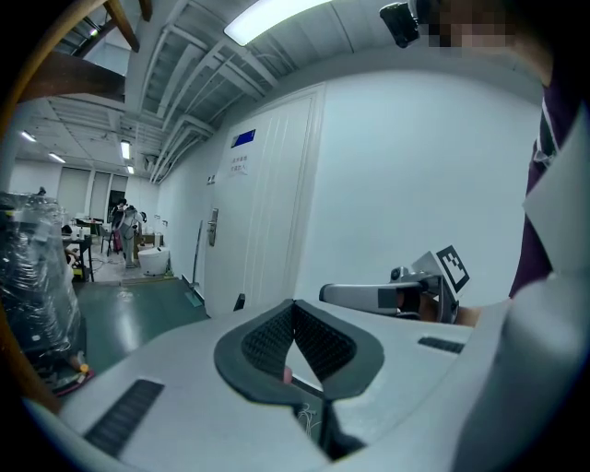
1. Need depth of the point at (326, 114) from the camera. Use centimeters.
69.0
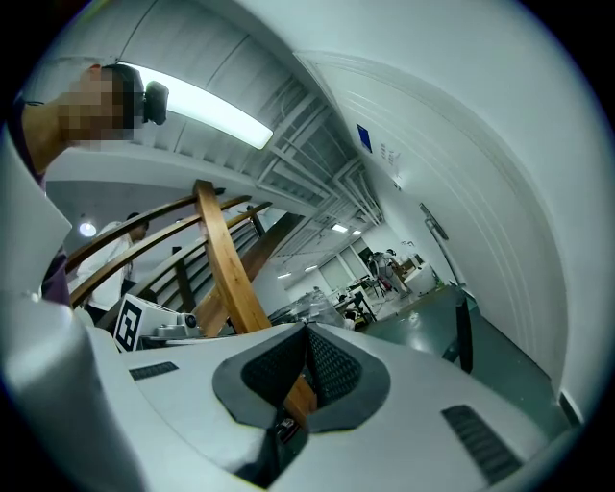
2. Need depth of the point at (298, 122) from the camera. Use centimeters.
116.4
